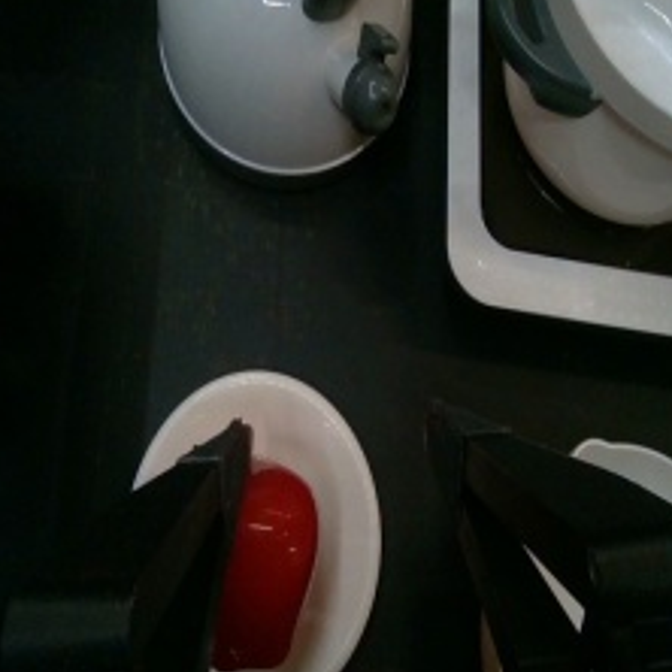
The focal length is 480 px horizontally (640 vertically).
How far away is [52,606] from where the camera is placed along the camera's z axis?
67mm

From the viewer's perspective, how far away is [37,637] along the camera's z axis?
66mm

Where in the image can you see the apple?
(264,564)

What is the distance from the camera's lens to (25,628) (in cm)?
6.7

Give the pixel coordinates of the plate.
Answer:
[343,482]

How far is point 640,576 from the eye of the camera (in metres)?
0.07

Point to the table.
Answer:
(92, 301)

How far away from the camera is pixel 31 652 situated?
0.07 metres

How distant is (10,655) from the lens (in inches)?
2.60
